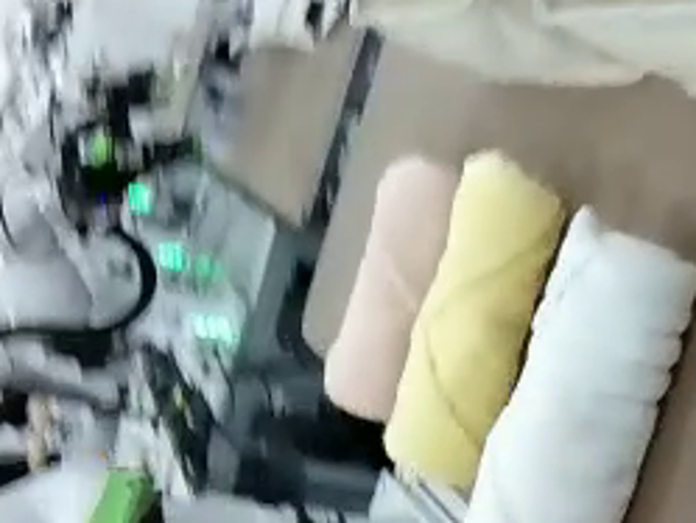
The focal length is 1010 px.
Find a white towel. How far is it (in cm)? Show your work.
Pixel: (593, 392)
Edges: (516, 389), (650, 438)
Size in pixels = sqrt((650 - 516)^2 + (438 - 389)^2) = 143 px
Physical size ≈ 7.8 cm
Depth = focal length * physical size / size in pixels = 1010 * 7.8 / 143 = 55.1 cm
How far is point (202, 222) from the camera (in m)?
2.837
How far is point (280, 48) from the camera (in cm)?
254.1
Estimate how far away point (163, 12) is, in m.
4.539
